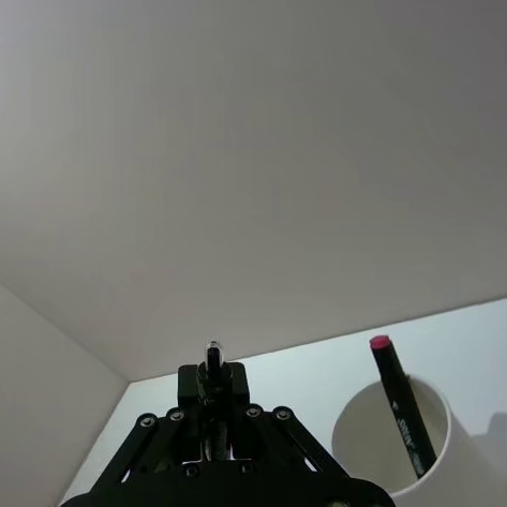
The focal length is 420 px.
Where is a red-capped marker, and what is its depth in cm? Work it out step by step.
Location: (399, 404)
Edge pixels: (391, 409), (416, 400)
Apparent span = sqrt((416 - 391)^2 + (409 - 400)^2) = 27 px
Real span: about 1.7 cm
Depth = focal length * real span / apparent span = 420 * 1.7 / 27 = 26.4 cm
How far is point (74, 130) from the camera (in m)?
0.497
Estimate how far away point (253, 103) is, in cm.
38.9
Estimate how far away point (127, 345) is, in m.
0.887
